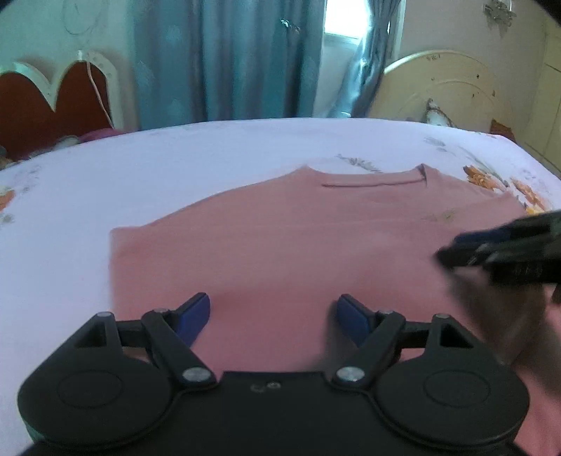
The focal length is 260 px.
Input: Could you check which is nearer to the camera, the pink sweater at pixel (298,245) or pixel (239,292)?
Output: Pixel (239,292) is closer.
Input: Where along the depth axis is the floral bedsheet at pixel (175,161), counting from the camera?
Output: About 282mm from the camera.
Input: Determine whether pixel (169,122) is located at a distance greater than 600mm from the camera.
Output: yes
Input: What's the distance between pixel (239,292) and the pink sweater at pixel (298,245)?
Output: Around 59mm.
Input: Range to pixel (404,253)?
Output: Somewhere near 184mm.
